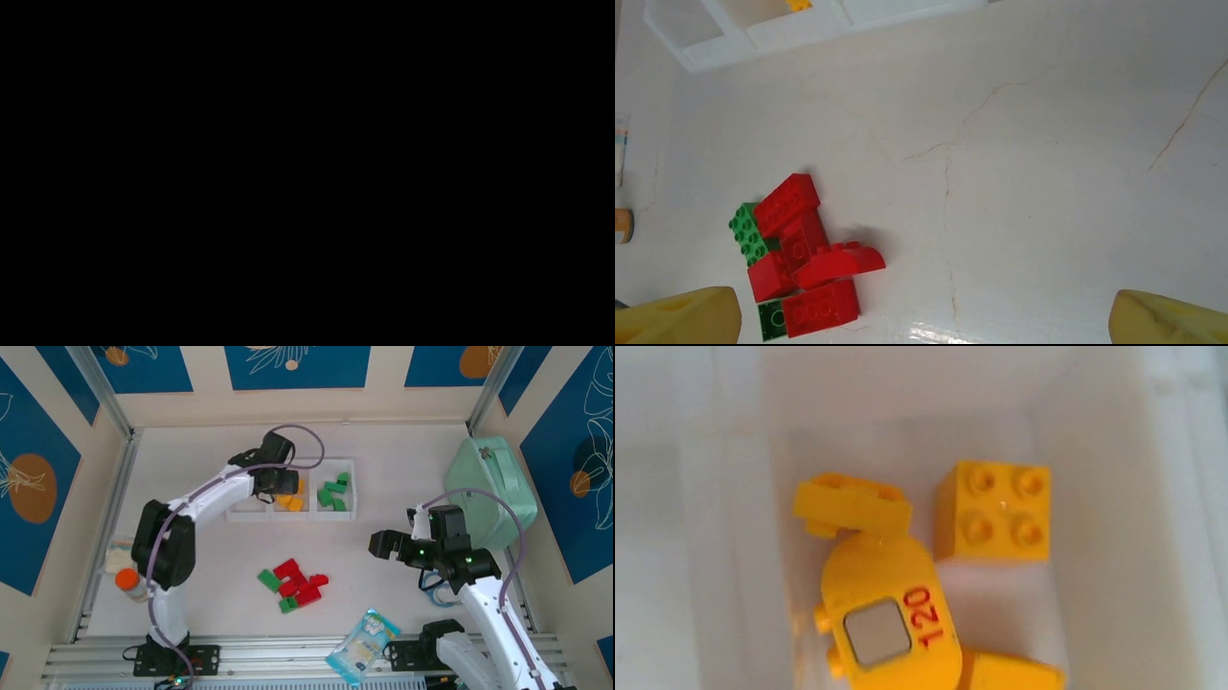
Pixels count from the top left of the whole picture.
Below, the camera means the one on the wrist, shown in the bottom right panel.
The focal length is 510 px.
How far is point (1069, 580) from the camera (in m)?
0.20
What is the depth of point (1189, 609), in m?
0.13
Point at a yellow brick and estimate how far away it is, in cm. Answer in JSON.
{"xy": [891, 629], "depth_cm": 16.6}
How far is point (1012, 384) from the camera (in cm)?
17.9
